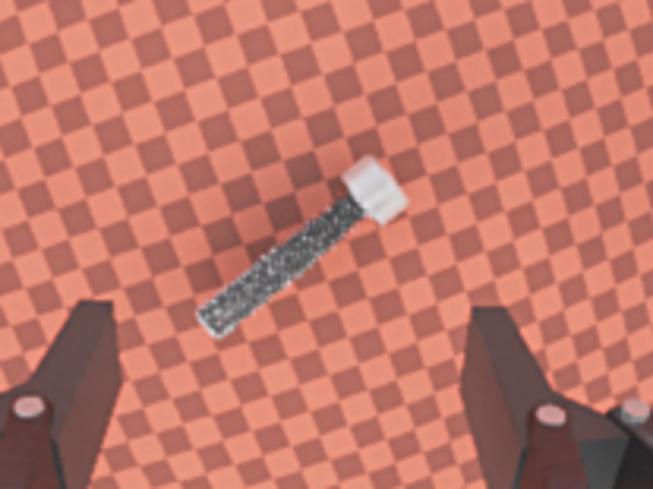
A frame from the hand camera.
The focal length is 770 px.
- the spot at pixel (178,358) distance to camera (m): 0.194
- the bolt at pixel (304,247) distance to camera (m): 0.180
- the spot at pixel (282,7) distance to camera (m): 0.176
